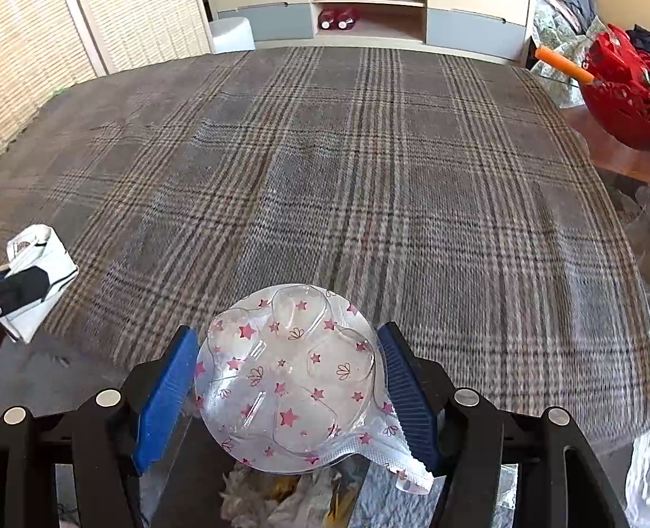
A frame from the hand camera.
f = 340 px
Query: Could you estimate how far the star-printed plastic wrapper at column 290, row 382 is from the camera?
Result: 11 centimeters
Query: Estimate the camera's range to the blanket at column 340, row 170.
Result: 30 centimeters
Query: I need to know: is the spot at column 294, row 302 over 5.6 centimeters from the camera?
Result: yes
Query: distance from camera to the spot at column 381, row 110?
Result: 36 centimeters
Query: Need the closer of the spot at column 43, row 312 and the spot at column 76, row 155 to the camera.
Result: the spot at column 43, row 312
